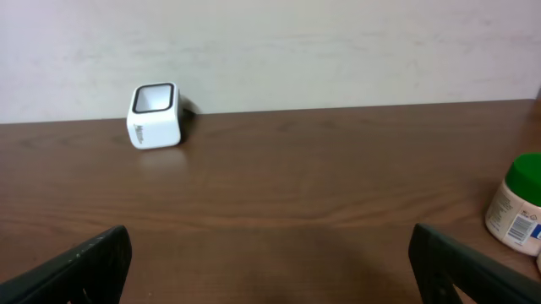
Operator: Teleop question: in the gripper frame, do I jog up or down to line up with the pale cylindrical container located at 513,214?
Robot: down
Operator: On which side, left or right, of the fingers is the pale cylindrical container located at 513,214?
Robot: right
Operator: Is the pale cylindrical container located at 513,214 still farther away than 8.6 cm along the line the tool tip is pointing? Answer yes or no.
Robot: yes
